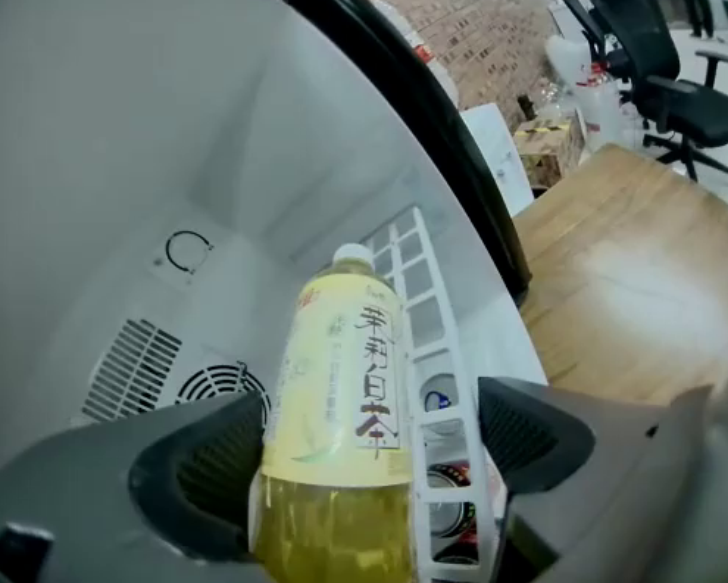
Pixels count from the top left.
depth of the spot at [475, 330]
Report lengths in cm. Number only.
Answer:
30.9
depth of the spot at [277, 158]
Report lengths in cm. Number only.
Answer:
18.4
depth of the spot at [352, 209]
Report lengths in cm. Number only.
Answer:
22.1
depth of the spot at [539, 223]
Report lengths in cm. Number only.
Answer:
36.5
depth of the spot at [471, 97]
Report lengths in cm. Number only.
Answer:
97.2
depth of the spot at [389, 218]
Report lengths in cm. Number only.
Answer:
22.6
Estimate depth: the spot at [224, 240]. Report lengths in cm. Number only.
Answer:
22.9
